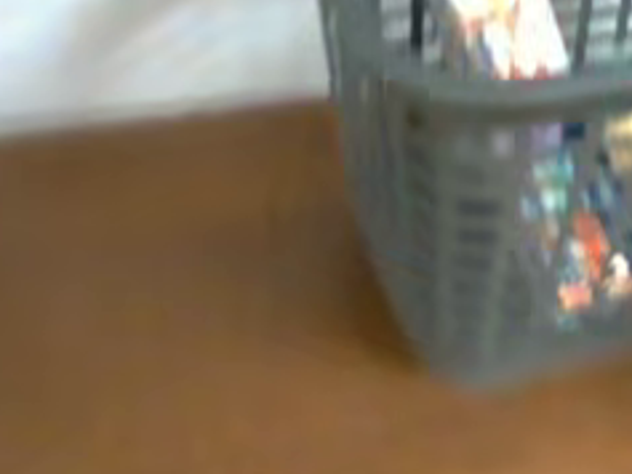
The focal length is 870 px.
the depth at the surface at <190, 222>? 708 millimeters
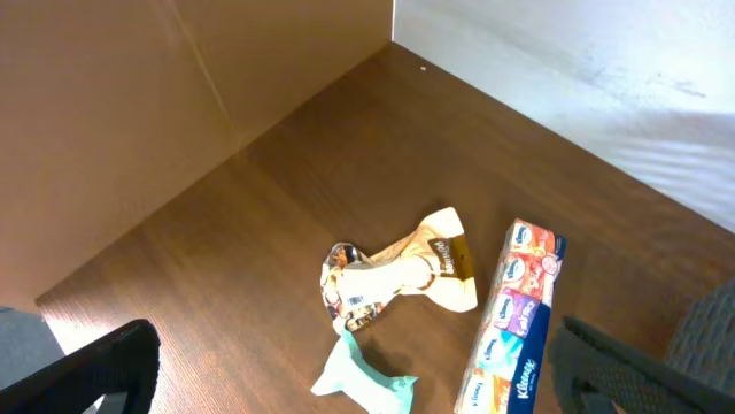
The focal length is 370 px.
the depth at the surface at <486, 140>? 677 millimeters
